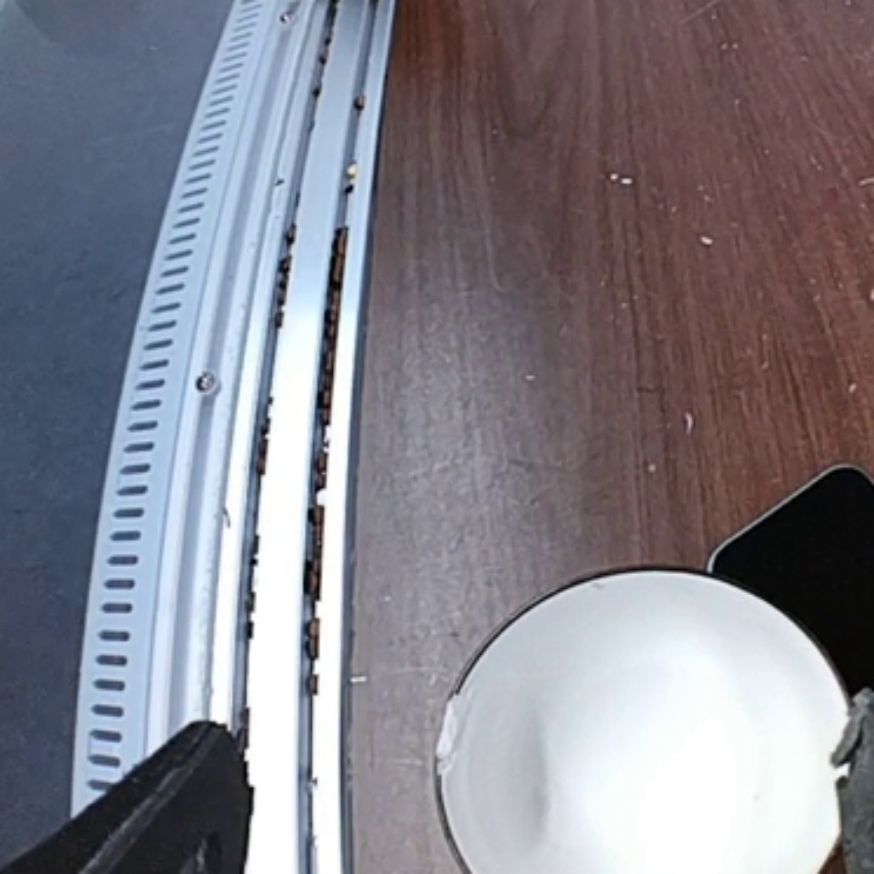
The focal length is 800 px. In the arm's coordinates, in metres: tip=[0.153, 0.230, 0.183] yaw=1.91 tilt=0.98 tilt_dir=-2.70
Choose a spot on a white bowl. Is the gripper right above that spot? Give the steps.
White bowl: pixel (642, 736)
Where the gripper would land: (612, 780)
Gap right in the picture ≈ 0.008 m
Gap up in the picture ≈ 0.012 m
Picture right, in the arm's axes = (cos(yaw), sin(yaw)) = (cos(1.91), sin(1.91)) = (-0.333, 0.943)
Picture up, in the arm's axes = (-sin(yaw), cos(yaw)) = (-0.943, -0.333)
Move = gap right · picture right + gap up · picture up = 0.008 · (-0.333, 0.943) + 0.012 · (-0.943, -0.333) = (-0.014, 0.004) m
Target = tip + move = (0.153, 0.230) + (-0.014, 0.004) = (0.139, 0.234) m
Distance to move = √((-0.014)² + 0.004²) = 0.015 m
Lined up (within 0.02 m)? 0.015 < 0.02, so yes
